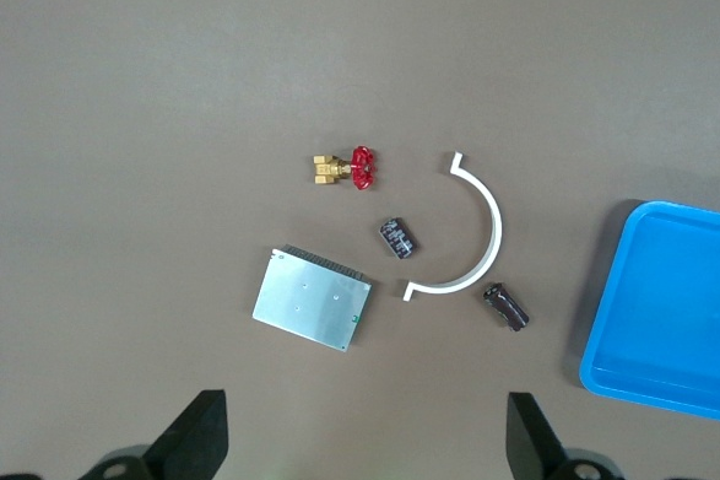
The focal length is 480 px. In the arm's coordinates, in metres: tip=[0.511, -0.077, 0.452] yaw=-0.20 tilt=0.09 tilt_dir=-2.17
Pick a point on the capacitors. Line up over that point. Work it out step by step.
Capacitors: pixel (398, 238)
Going straight down, the gripper lands at: (400, 229)
Gap right in the picture ~ -0.004 m
Gap up in the picture ~ -0.012 m
Picture right, in the arm's axes = (cos(yaw), sin(yaw)) = (cos(-0.20), sin(-0.20)) = (0.980, -0.199)
Picture up, in the arm's axes = (-sin(yaw), cos(yaw)) = (0.199, 0.980)
Move = gap right * picture right + gap up * picture up = -0.004 * (0.980, -0.199) + (-0.012) * (0.199, 0.980) = (-0.006, -0.011) m
Goal = tip + move = (0.511, -0.077) + (-0.006, -0.011) = (0.505, -0.088) m
Distance to move = sqrt((-0.006)**2 + (-0.011)**2) = 0.013 m
Lined up before the move (within 0.02 m)? 0.013 < 0.02, so yes
